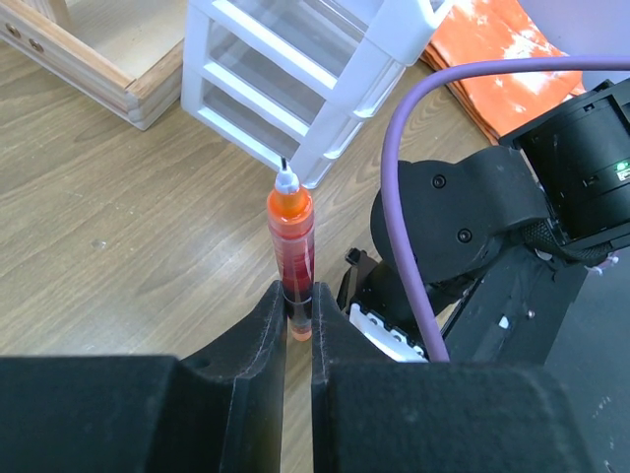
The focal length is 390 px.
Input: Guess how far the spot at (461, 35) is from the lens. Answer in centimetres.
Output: 57
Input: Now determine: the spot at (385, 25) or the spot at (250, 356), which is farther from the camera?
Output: spot at (385, 25)
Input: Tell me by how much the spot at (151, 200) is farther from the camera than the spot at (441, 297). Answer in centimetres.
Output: 11
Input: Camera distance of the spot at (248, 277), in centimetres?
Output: 38
